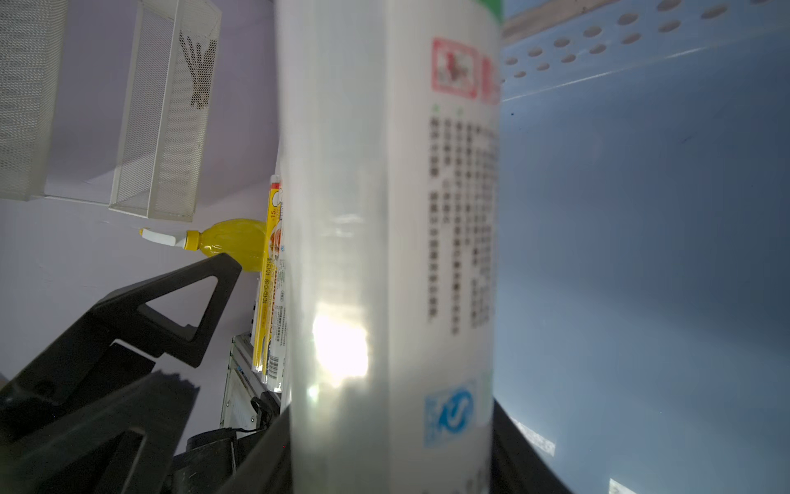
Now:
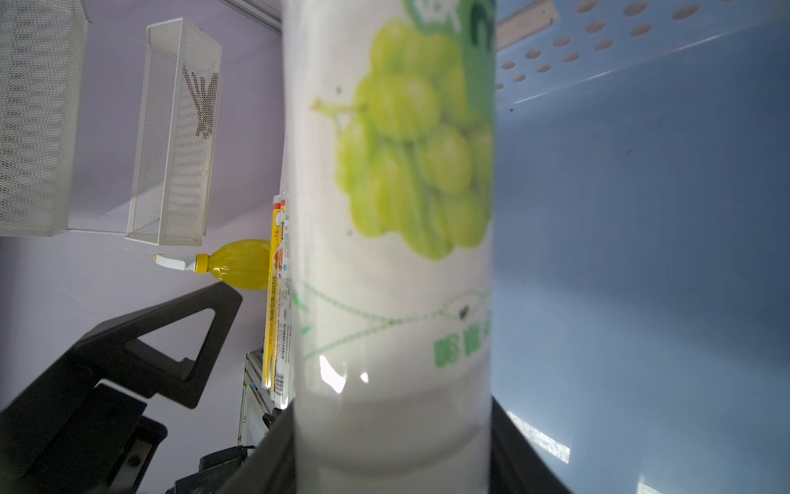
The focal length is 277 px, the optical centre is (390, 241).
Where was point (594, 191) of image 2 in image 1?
[613, 183]
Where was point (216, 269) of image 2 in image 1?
[207, 247]
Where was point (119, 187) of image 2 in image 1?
[103, 154]
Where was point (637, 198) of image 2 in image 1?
[657, 191]
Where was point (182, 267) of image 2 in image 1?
[171, 243]
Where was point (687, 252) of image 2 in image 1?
[703, 245]
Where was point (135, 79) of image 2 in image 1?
[123, 40]
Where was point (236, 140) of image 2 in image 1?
[230, 115]
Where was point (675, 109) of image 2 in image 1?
[700, 106]
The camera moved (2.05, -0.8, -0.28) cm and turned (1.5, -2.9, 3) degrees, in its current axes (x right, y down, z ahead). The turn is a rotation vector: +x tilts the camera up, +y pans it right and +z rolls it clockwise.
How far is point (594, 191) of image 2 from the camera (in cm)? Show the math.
Same point in image 1: (613, 183)
Lens distortion: small
Corrected for the turn = (613, 183) rotated by (-1.5, 2.9, -3) degrees = (632, 176)
Parallax in x = 632 - 594 = 38 px
Pixels from centre = 632 - 390 = 242 px
Depth = (focal length * move right - pixels from centre * move ahead) / parallax = (277 * 2.05 - 242 * (-0.28)) / 38 = (567.85 - (-67.76)) / 38 = 635.61 / 38 = 16.7 cm
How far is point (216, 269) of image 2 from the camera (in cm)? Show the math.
Same point in image 1: (207, 247)
Lens distortion: small
Corrected for the turn = (207, 247) rotated by (-1.5, 2.9, -3) degrees = (227, 263)
Parallax in x = 227 - 216 = 11 px
Pixels from centre = 227 - 390 = -163 px
Depth = (focal length * move right - pixels from centre * move ahead) / parallax = (277 * 2.05 - (-163) * (-0.28)) / 11 = (567.85 - 45.64) / 11 = 522.21 / 11 = 47.5 cm
